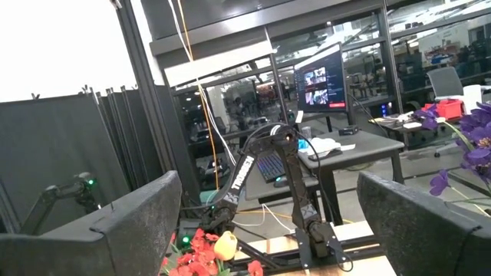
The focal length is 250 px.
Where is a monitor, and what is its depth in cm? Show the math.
Location: (319, 71)
Endpoints: (316, 54), (324, 112)
Span in pixels = √((324 - 316)² + (112 - 54)²) = 59 px
Physical span ≈ 30.6 cm
Depth = focal length × physical span / span in pixels = 250 × 30.6 / 59 = 129.7 cm
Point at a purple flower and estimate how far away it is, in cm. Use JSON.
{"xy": [439, 182], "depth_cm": 31.0}
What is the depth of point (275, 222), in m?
2.69
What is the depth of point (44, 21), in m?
2.07
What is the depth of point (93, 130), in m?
2.25
